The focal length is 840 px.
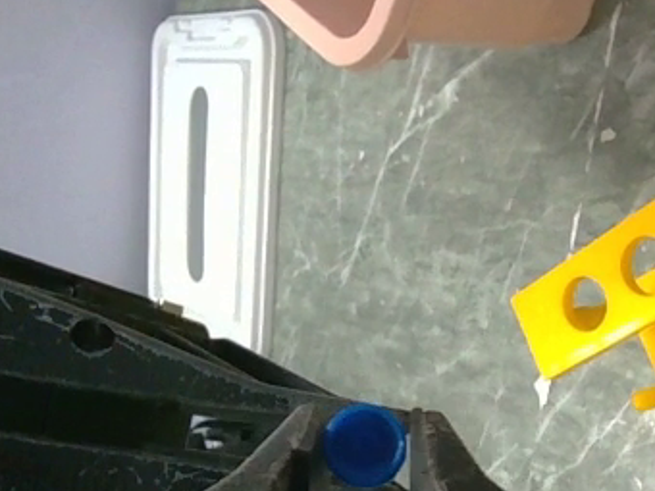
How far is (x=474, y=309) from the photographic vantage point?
497mm

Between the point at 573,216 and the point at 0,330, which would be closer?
the point at 0,330

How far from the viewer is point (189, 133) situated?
30.00 inches

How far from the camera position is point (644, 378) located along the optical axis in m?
0.399

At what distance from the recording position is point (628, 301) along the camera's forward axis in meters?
0.300

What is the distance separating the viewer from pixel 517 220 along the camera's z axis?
1.531 feet

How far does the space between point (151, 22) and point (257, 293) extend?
1.004 ft

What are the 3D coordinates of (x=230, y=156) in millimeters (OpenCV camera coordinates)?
(-78, -72, 708)

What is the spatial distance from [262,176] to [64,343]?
0.489 m

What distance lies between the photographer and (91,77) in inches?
31.85

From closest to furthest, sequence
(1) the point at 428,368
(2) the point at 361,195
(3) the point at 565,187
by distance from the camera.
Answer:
1. (3) the point at 565,187
2. (1) the point at 428,368
3. (2) the point at 361,195

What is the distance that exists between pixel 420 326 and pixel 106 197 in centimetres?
42.0

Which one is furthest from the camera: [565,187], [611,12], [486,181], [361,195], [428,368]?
[361,195]

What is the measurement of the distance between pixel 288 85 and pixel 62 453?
501mm

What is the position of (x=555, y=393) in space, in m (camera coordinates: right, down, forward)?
(0.126, 0.081, 0.446)

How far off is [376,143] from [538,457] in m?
0.235

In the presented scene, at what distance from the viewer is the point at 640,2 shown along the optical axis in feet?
1.302

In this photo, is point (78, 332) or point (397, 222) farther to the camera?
point (397, 222)

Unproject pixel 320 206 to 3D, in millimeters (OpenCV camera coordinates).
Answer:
(-4, -28, 627)

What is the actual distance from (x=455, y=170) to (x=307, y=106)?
170mm

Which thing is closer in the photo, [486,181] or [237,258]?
[486,181]

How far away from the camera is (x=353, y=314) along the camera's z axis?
59.8cm

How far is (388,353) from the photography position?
0.568 m
